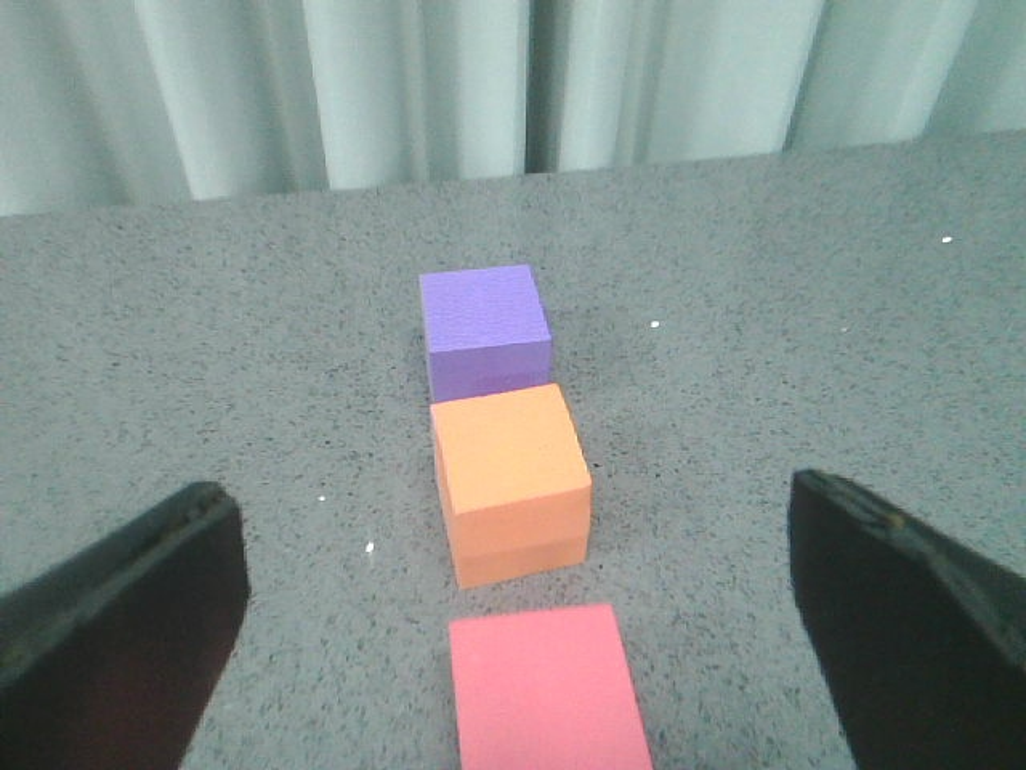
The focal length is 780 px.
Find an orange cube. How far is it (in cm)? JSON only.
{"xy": [515, 480], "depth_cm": 32.1}
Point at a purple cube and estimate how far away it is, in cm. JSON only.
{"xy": [486, 328], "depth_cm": 38.9}
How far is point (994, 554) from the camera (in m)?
0.373
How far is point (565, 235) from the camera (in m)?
0.544
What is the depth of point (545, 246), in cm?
53.4
